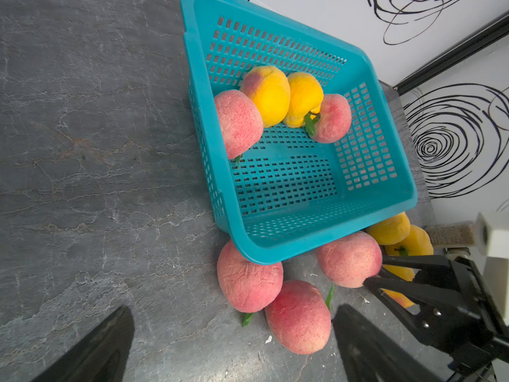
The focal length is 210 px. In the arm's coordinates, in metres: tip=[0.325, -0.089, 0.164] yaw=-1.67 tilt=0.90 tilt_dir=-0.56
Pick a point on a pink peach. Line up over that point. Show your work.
Pink peach: pixel (350, 256)
Where the gripper would land: (159, 286)
Offset right in the image ≈ 0.192 m
Offset up in the image ≈ 0.028 m
Image right, in the arm's axes = (cos(yaw), sin(yaw)) = (cos(-1.67), sin(-1.67)) = (-0.099, -0.995)
Image up, in the arm's axes = (-sin(yaw), cos(yaw)) = (0.995, -0.099)
Move = offset right × image right + offset up × image up = 0.192 × (-0.099, -0.995) + 0.028 × (0.995, -0.099) = (0.009, -0.194) m
Target = tip + move = (0.325, -0.089) + (0.009, -0.194) = (0.334, -0.283) m
Distance to move = √(0.009² + (-0.194)²) = 0.194 m
Lined up before moving (within 0.02 m)? 0.194 ≥ 0.02, so no
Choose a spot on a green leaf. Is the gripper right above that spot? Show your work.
Green leaf: pixel (246, 320)
Where the gripper would land: (159, 286)
Offset right in the image ≈ 0.104 m
Offset up in the image ≈ -0.039 m
Image right, in the arm's axes = (cos(yaw), sin(yaw)) = (cos(-1.67), sin(-1.67)) = (-0.099, -0.995)
Image up, in the arm's axes = (-sin(yaw), cos(yaw)) = (0.995, -0.099)
Move = offset right × image right + offset up × image up = 0.104 × (-0.099, -0.995) + (-0.039) × (0.995, -0.099) = (-0.049, -0.100) m
Target = tip + move = (0.325, -0.089) + (-0.049, -0.100) = (0.276, -0.189) m
Distance to move = √((-0.049)² + (-0.100)²) = 0.111 m
Lined up (within 0.02 m)? 0.111 ≥ 0.02, so no
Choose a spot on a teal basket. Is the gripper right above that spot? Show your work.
Teal basket: pixel (303, 191)
Where the gripper would land: (159, 286)
Offset right in the image ≈ 0.224 m
Offset up in the image ≈ 0.132 m
Image right, in the arm's axes = (cos(yaw), sin(yaw)) = (cos(-1.67), sin(-1.67)) = (-0.099, -0.995)
Image up, in the arm's axes = (-sin(yaw), cos(yaw)) = (0.995, -0.099)
Move = offset right × image right + offset up × image up = 0.224 × (-0.099, -0.995) + 0.132 × (0.995, -0.099) = (0.109, -0.236) m
Target = tip + move = (0.325, -0.089) + (0.109, -0.236) = (0.434, -0.325) m
Distance to move = √(0.109² + (-0.236)²) = 0.260 m
Lined up (within 0.02 m)? 0.260 ≥ 0.02, so no
